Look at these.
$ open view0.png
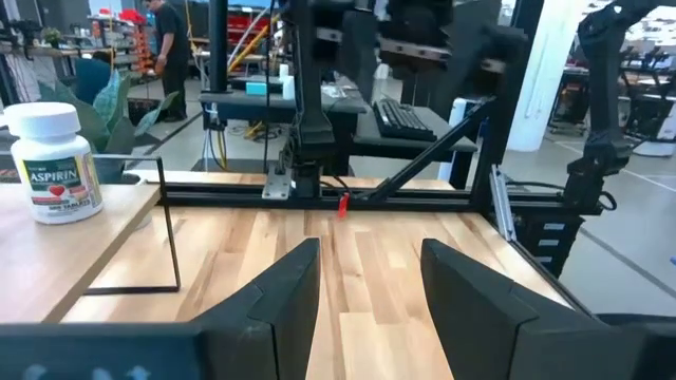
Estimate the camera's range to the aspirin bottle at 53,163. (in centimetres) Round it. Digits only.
27

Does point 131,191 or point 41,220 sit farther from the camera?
point 131,191

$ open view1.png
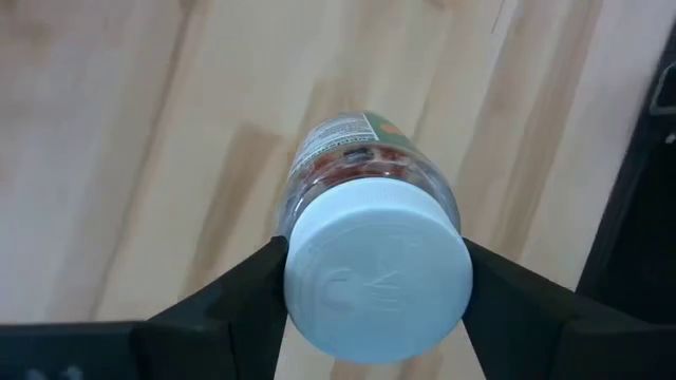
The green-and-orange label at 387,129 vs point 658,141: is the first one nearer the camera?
yes

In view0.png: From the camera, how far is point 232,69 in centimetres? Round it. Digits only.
100

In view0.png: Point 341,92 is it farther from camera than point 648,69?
no

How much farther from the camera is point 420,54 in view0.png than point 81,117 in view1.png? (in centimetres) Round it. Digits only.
6

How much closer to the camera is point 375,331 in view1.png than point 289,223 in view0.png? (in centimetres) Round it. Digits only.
52

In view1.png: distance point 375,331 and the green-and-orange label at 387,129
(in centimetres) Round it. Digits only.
7

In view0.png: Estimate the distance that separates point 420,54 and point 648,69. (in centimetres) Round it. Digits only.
478

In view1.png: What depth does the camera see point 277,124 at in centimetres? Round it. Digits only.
26

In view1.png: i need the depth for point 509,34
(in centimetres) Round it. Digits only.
28

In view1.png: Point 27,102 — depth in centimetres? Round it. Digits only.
24

